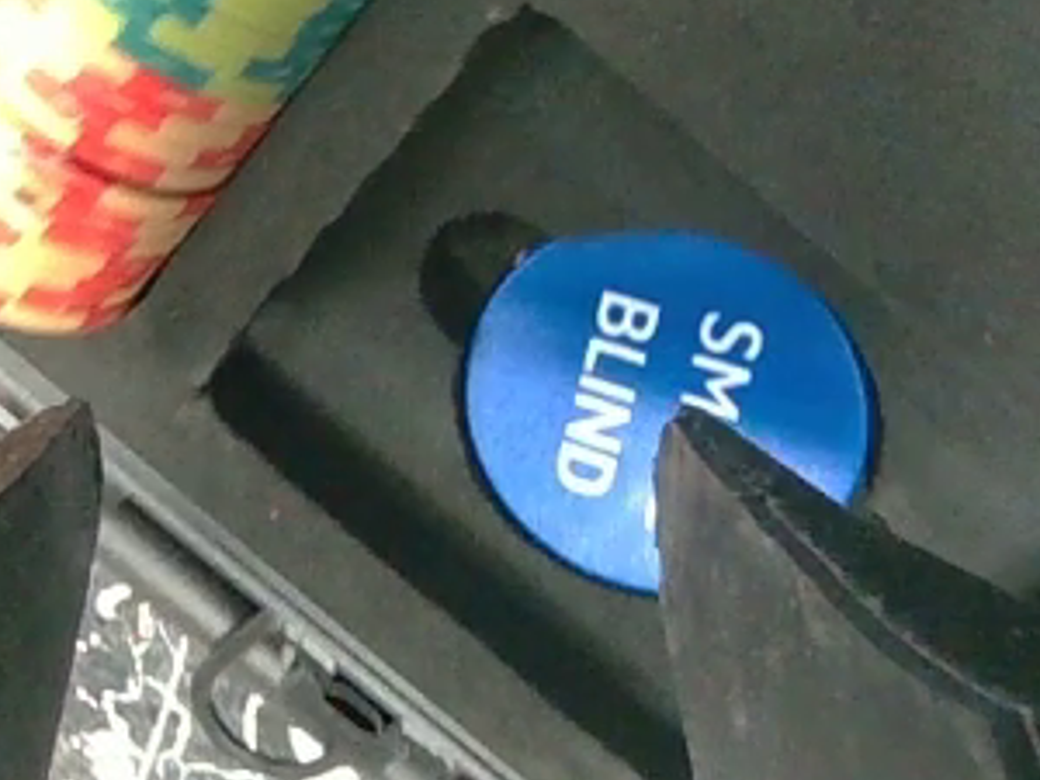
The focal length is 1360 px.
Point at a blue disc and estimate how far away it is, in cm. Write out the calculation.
Location: (625, 331)
Opposite edges: (484, 471), (830, 311)
Size in pixels = √((830 − 484)² + (471 − 311)²) = 381 px
Actual size ≈ 4.8 cm
Depth = focal length × actual size ÷ size in pixels = 1360 × 4.8 ÷ 381 = 17.1 cm
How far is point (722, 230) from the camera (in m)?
0.152
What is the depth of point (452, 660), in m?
0.173
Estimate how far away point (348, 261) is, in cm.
16.7
